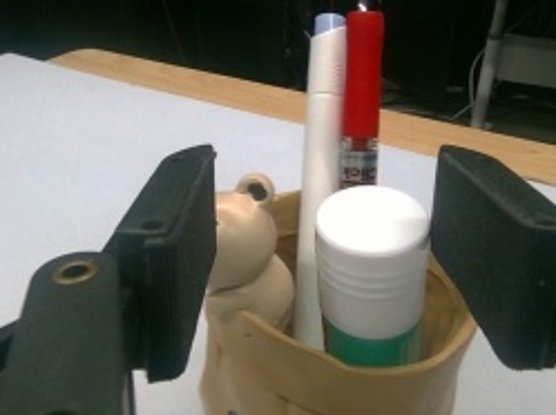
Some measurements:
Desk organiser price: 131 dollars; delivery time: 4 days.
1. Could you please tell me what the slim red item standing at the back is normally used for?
It looks like a pen or marker, which is normally used for writing or marking.
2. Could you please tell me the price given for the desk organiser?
The desk organiser's price is given as 131 dollars.
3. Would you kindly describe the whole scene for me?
A tan container with a rounded animal-like figure on its side sits on a pale surface with a wood-coloured edge. It holds a white pen, a red pen and a white-capped tube with a green band. Two dark gripper fingers reach in from the left and right, and the background is dark.
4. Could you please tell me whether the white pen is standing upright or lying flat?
The white pen is standing upright.
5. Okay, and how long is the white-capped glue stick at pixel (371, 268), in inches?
Approximately 1.5 inches
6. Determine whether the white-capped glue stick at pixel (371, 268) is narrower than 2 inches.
Yep
